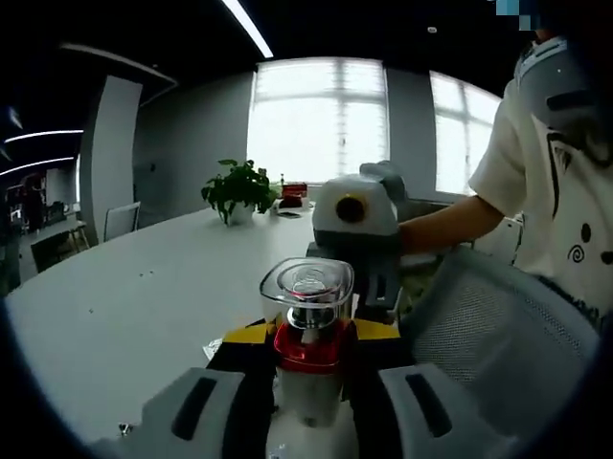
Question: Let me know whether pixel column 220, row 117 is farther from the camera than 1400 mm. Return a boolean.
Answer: true

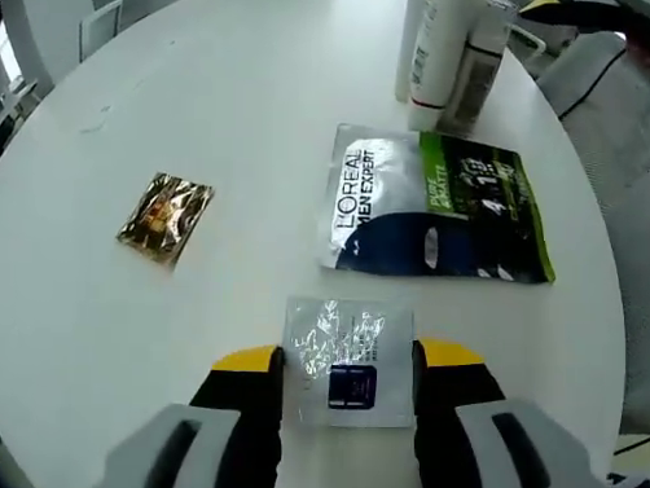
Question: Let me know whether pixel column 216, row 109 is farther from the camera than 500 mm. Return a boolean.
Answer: false

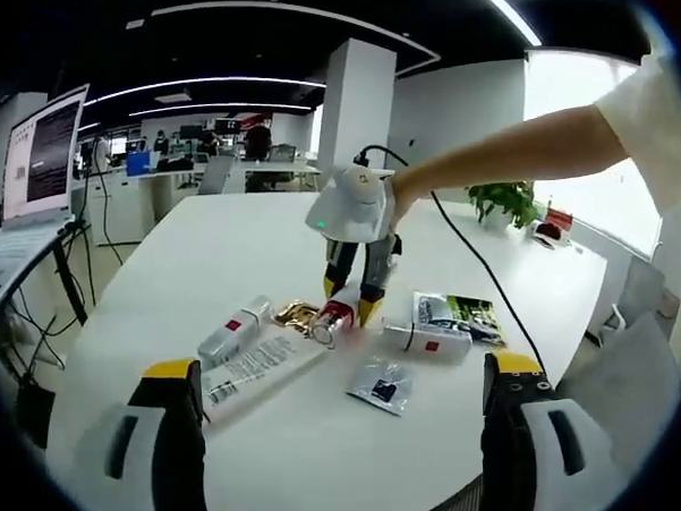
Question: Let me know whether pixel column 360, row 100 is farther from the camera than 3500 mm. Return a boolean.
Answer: false

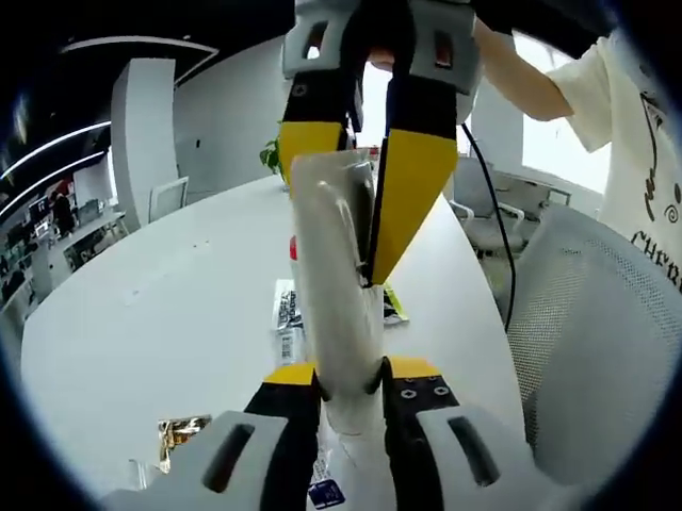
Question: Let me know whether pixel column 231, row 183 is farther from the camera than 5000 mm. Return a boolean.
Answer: false

